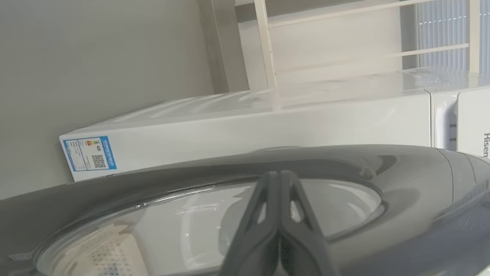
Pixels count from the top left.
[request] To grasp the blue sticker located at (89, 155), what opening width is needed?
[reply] About 0.067 m
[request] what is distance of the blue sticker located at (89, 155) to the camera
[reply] About 0.610 m
